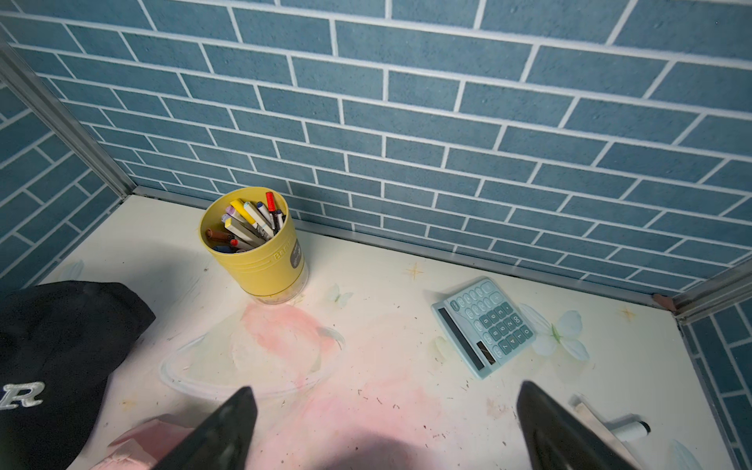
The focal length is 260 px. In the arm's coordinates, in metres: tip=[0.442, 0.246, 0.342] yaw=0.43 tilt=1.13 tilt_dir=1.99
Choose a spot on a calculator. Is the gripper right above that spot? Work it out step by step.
Calculator: pixel (484, 325)
Where the gripper would land: (374, 447)
Error right in the picture ≈ 0.175 m
Error up in the picture ≈ 0.154 m
Picture right, in the arm's axes = (cos(yaw), sin(yaw)) = (cos(0.43), sin(0.43)) = (0.909, 0.417)
Picture up, in the arm's axes = (-sin(yaw), cos(yaw)) = (-0.417, 0.909)
Move = error right × picture right + error up × picture up = 0.175 × (0.909, 0.417) + 0.154 × (-0.417, 0.909) = (0.095, 0.213) m
New position = tip + move = (0.442, 0.246) + (0.095, 0.213) = (0.537, 0.459) m
Length of the move = √(0.095² + 0.213²) = 0.233 m
Lined up (within 0.02 m)? 0.233 ≥ 0.02, so no
